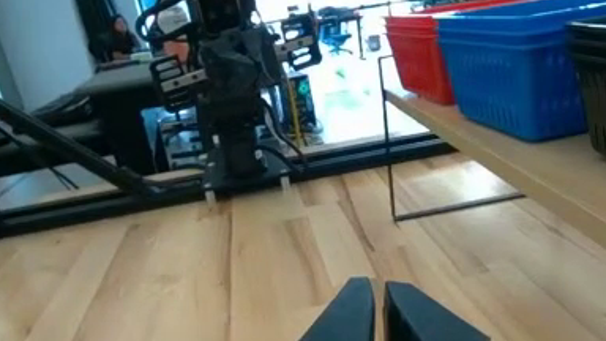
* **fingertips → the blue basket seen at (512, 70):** 0.222m.
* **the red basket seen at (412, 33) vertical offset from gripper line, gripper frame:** 0.042m up.
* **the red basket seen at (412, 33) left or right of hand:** Right.
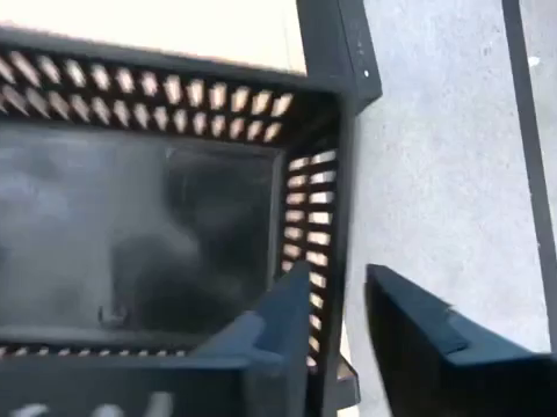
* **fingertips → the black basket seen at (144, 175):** 0.121m.
